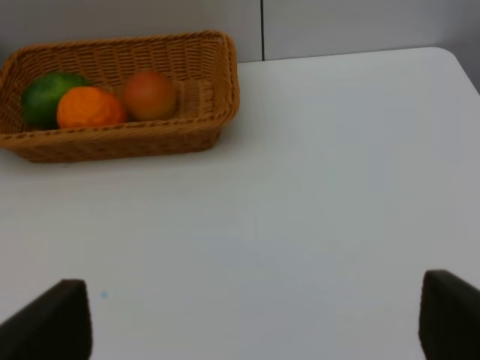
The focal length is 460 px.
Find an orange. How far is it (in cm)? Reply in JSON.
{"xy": [88, 107], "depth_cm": 49.1}
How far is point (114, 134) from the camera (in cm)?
47.8
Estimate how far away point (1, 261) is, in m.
0.454
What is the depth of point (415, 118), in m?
0.557
